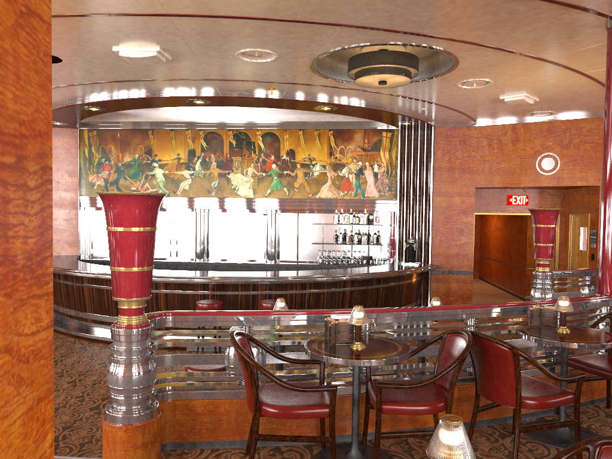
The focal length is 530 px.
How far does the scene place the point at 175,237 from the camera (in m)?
10.7

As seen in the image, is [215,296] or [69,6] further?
[215,296]

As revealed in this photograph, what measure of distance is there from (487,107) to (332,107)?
2.41 meters

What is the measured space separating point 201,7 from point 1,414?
4.16 metres

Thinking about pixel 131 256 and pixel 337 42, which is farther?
pixel 337 42

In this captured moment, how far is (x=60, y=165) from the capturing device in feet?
34.1

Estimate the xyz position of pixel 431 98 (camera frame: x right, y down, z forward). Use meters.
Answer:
(1.81, -1.99, 7.64)

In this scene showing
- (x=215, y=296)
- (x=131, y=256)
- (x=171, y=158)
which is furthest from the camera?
(x=171, y=158)

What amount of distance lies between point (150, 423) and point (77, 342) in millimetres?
5307

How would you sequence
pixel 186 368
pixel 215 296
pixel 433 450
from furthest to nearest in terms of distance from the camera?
pixel 215 296
pixel 186 368
pixel 433 450

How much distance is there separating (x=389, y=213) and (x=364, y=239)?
0.75 m

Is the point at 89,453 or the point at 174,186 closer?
the point at 89,453

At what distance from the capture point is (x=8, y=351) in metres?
0.86

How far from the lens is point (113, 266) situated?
3.00m

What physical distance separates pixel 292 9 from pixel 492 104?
4634mm

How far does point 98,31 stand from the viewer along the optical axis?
16.3 ft

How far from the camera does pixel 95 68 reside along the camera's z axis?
6259 mm

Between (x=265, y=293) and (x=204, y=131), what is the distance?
13.9ft

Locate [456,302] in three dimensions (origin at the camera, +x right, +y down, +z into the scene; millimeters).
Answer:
(2769, 1213, 9762)

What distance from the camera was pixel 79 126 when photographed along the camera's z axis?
10.4m

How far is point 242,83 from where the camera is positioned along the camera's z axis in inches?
272

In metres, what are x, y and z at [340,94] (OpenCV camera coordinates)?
(0.49, -2.00, 7.41)

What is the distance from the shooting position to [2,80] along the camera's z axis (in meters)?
0.83
